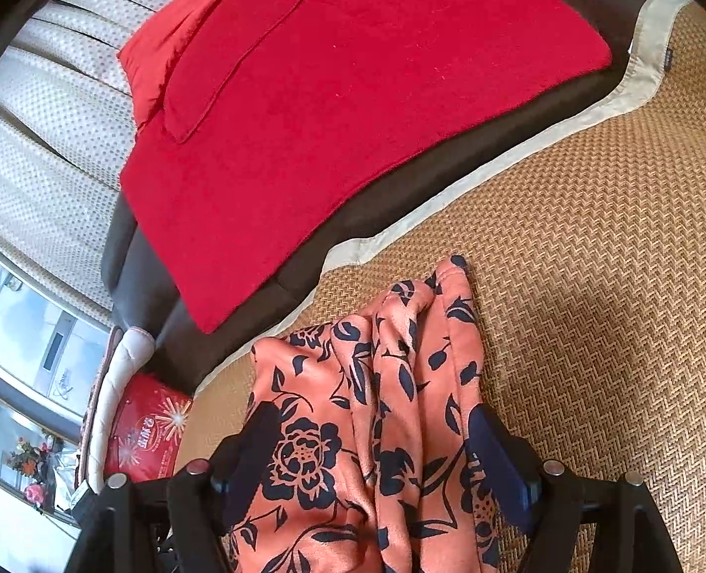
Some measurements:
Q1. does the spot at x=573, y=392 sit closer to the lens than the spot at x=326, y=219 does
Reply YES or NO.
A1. YES

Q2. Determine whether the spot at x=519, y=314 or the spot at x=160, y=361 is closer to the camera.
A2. the spot at x=519, y=314

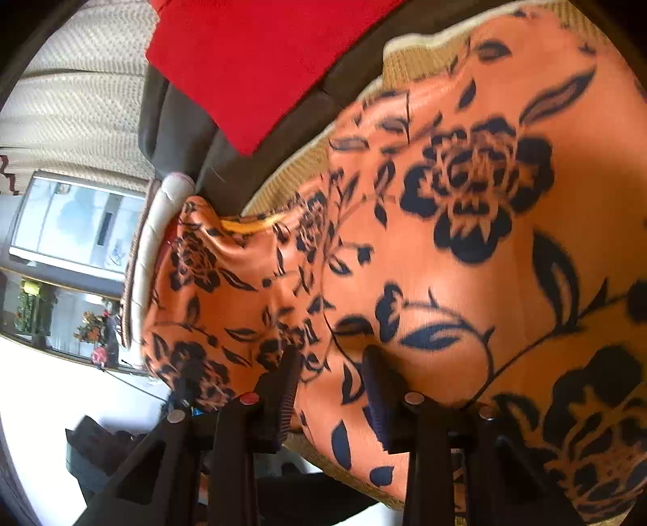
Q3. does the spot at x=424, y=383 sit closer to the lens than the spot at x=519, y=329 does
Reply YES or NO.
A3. NO

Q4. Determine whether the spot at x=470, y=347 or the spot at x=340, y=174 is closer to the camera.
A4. the spot at x=470, y=347

